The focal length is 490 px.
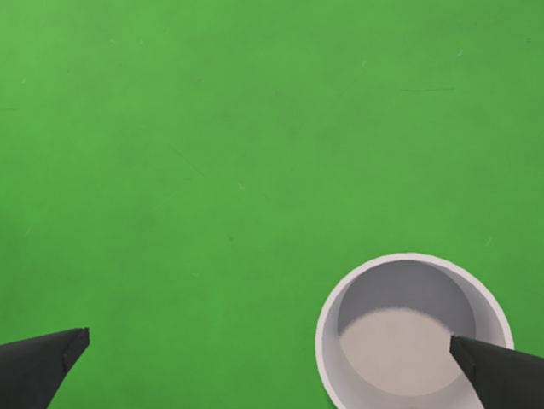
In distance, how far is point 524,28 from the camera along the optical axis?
310 millimetres

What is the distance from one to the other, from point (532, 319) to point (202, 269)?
8.33 inches

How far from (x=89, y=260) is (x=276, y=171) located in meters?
0.155

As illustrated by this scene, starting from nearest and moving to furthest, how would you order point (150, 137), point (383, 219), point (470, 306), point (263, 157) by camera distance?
point (470, 306), point (383, 219), point (263, 157), point (150, 137)

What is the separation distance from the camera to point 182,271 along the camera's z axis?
0.345 m

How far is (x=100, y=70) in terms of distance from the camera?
37.8 cm

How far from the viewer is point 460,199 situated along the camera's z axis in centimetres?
30.7

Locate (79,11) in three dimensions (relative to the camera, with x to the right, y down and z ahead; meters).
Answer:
(-0.153, -0.154, 0.388)

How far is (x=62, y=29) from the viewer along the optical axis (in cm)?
39.0

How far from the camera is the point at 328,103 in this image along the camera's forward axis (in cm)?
33.4

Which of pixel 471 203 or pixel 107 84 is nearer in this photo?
pixel 471 203

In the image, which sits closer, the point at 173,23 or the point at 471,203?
the point at 471,203

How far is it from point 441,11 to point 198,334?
0.892 feet

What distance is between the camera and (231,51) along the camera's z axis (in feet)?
1.163

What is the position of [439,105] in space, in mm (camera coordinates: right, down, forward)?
(109, -64, 317)

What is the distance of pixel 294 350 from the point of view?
321mm

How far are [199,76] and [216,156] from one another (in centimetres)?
6.2
